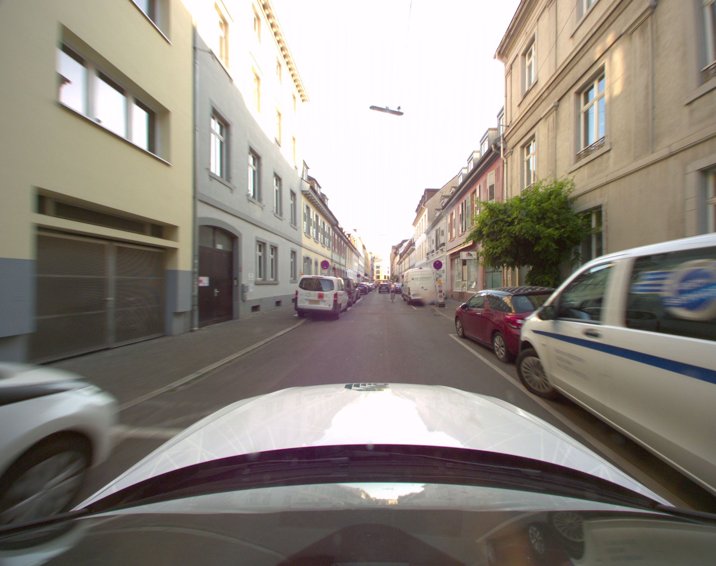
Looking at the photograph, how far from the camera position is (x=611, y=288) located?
2316 mm

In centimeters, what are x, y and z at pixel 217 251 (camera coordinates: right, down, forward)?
(-529, -105, 974)

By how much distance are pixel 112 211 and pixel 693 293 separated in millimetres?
8301

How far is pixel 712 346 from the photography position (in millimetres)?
1503

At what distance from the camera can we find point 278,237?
14665 mm

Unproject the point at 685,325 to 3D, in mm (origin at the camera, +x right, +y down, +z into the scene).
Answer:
(2100, 287, 1745)

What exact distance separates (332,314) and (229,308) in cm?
407

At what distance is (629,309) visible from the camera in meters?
2.17

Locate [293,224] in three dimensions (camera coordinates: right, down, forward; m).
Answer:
(-4.62, -3.74, 17.88)

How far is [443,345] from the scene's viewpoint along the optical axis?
6.85m

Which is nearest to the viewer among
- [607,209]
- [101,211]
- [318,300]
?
[101,211]

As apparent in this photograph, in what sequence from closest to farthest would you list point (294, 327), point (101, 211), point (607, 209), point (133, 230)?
point (101, 211), point (133, 230), point (607, 209), point (294, 327)

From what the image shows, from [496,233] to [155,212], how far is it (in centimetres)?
971

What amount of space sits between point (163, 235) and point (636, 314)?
9241 millimetres

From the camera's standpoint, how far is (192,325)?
793 cm

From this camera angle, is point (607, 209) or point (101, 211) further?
point (607, 209)

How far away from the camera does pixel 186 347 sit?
6393 mm

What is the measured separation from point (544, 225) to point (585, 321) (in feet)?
20.8

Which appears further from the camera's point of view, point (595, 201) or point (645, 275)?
point (595, 201)

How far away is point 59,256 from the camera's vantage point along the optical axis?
484cm

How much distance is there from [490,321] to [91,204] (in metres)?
8.25

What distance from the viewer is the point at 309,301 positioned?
11.3 metres

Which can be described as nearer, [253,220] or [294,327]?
[294,327]
